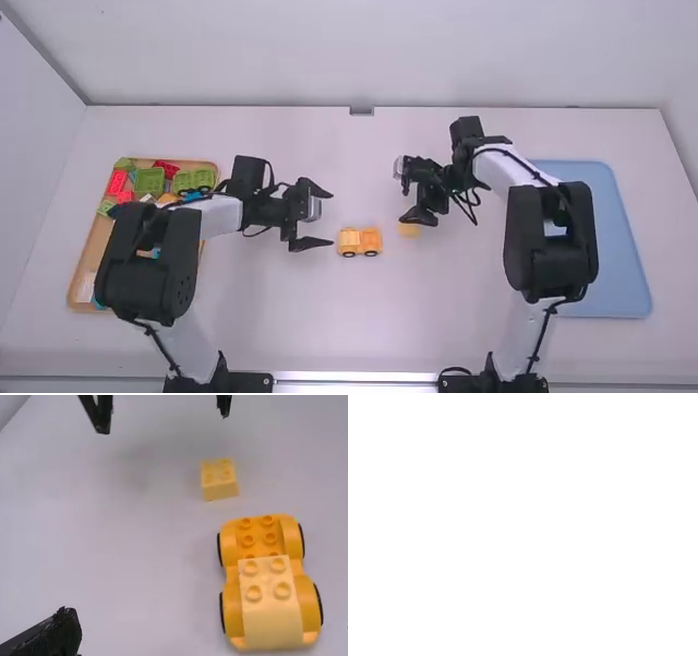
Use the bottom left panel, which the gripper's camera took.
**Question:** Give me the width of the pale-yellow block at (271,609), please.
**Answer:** 3.1 cm

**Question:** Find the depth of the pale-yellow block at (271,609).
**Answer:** 15.1 cm

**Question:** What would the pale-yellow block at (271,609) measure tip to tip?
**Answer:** 5.3 cm

